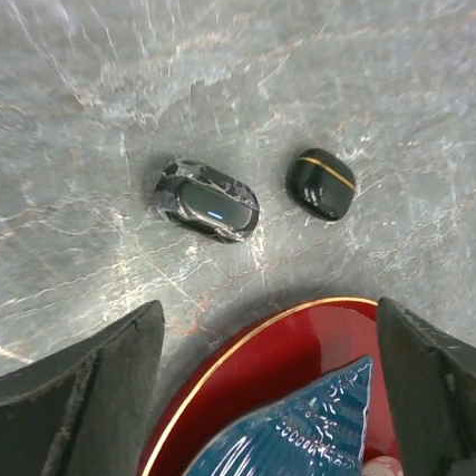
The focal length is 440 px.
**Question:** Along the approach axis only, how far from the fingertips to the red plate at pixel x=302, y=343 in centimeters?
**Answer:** 7.6cm.

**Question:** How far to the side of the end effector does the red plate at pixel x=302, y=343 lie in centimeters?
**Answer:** Right by 2.2cm.

